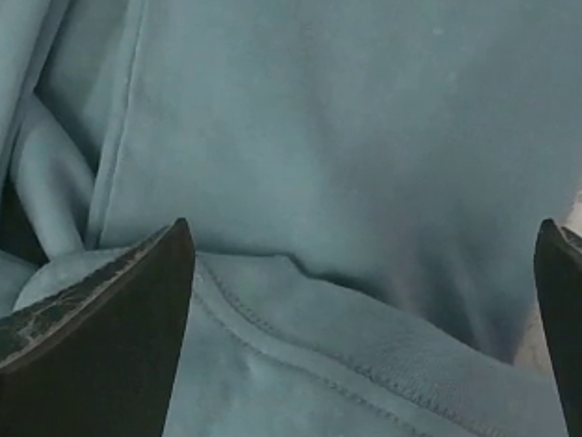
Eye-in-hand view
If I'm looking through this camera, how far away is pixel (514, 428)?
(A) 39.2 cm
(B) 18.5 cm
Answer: B
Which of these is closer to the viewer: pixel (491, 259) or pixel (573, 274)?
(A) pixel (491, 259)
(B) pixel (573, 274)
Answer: B
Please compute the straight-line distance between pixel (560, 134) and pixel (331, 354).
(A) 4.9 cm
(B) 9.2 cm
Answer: B
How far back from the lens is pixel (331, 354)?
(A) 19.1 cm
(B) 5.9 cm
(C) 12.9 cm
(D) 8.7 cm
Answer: A
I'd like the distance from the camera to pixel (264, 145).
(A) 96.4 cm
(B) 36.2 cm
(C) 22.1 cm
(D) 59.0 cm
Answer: C
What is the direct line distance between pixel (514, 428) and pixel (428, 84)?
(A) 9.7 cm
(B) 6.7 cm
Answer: A
